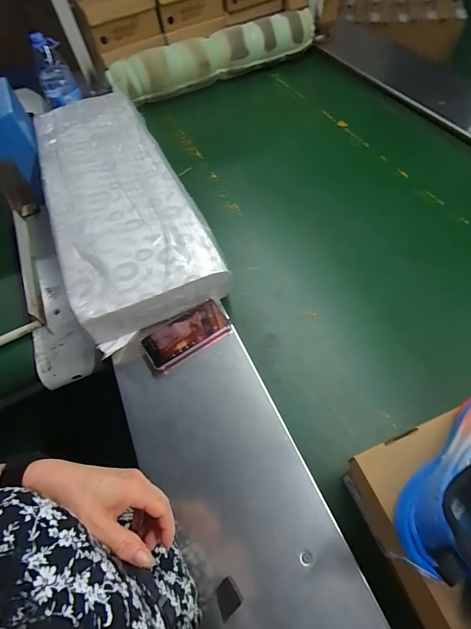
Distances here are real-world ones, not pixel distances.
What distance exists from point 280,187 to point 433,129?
54.6cm

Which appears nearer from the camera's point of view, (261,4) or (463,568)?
(463,568)

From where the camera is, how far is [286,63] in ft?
4.34

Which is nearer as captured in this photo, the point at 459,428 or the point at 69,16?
the point at 459,428

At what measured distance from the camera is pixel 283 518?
497mm

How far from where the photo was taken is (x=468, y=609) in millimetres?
356

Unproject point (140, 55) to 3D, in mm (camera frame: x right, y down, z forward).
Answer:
(-311, -849, 1119)

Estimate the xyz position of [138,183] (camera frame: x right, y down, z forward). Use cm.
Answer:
(-23.0, -31.1, 80.6)

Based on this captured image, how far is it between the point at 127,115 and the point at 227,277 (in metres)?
0.65

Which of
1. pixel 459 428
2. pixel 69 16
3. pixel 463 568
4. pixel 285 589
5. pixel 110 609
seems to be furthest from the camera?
pixel 69 16

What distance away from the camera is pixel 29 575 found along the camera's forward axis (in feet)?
0.69

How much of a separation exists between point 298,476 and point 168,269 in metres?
0.42

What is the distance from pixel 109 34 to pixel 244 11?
0.54m

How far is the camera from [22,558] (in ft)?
0.71

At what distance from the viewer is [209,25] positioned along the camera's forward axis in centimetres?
125.0

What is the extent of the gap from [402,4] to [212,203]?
1915mm

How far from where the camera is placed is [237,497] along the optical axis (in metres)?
0.52

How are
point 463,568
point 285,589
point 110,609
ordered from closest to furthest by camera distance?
point 110,609, point 463,568, point 285,589

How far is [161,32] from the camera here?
3.872 feet

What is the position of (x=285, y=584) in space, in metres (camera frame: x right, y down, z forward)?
(0.104, 0.558, 0.704)

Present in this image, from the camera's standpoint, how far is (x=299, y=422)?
59.4 centimetres

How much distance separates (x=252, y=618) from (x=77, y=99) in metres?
1.43

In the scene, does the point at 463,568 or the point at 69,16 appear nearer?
the point at 463,568
